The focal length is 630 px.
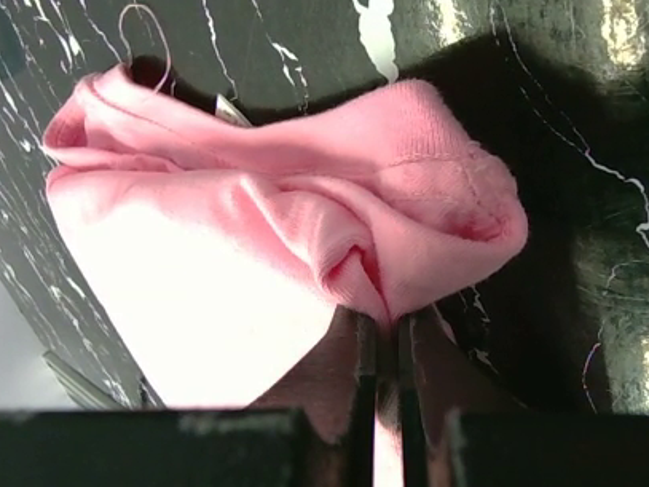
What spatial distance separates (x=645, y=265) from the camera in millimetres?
123

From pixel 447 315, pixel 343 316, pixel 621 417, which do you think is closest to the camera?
pixel 621 417

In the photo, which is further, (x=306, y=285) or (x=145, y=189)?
(x=145, y=189)

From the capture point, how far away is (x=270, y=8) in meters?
0.165

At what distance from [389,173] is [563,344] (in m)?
0.066

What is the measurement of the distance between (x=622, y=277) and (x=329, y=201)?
66mm

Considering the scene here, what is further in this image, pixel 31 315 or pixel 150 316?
pixel 31 315

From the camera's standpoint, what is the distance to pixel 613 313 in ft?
0.447

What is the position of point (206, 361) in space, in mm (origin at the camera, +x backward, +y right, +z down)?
(-217, -39, 39)

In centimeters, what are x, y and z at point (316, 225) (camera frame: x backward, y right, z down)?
(-13.4, -0.1, -0.4)

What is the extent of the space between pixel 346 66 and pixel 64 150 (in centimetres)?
13.0

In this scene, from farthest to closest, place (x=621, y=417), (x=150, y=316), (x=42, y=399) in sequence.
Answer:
(x=42, y=399) → (x=150, y=316) → (x=621, y=417)

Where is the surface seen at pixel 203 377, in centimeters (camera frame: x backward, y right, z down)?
(-22.5, -4.2, 4.6)

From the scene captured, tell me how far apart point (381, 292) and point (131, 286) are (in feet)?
0.423

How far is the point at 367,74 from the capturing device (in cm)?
15.2

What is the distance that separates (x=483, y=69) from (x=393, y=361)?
0.217 ft

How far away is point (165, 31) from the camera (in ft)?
0.688

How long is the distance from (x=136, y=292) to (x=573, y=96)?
167 millimetres

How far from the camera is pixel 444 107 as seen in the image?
0.129m

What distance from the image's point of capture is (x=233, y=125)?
196mm

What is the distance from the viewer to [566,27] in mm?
108

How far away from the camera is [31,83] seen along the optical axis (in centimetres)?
33.1
